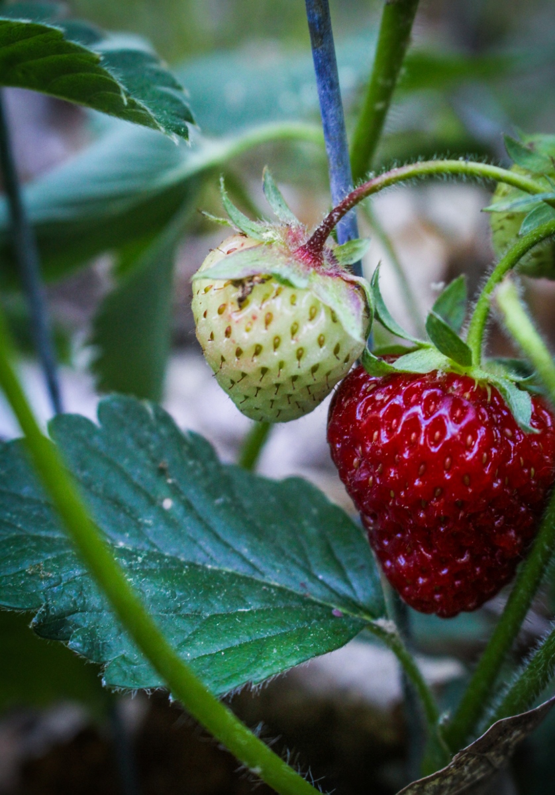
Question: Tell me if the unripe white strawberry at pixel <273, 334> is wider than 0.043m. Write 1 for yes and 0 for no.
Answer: 0

